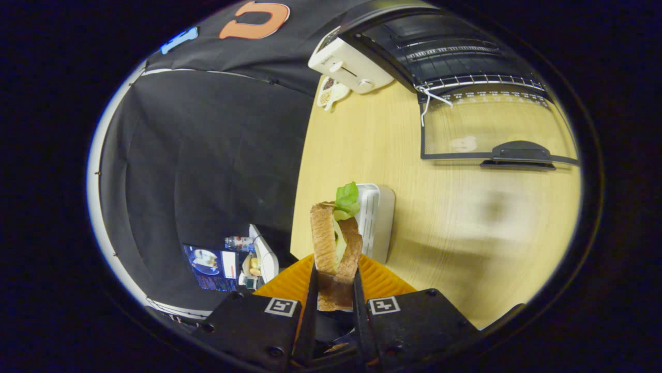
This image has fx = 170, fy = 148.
If you stretched a string from the tabletop seen at (465,233) straight to the orange plate seen at (382,282), how long would it be? -> About 166 mm.
The tabletop seen at (465,233) is how far from the camera? -> About 165 mm.
Check the photo: how much farther is the point at (277,184) than the point at (429,275)? -> About 683 mm.
From this vantage point, how far off is the orange plate seen at (382,282)? -> About 86 mm.
